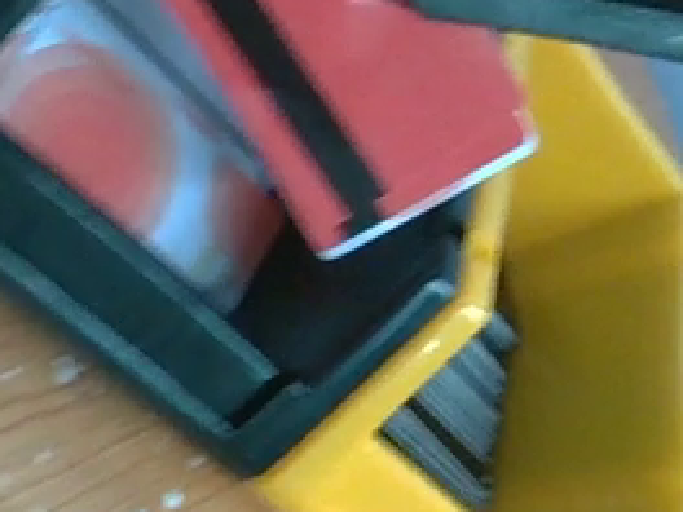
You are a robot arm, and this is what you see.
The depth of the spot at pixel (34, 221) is 195 mm.
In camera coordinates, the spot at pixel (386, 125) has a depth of 221 mm.
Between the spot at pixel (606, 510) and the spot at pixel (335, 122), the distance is 158 mm.
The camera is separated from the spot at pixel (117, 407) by 248 mm.
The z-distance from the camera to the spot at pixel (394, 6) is 213 mm.
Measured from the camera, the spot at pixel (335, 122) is 220 mm away.
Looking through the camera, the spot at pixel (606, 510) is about 310 mm away.
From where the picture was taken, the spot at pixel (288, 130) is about 220 mm away.
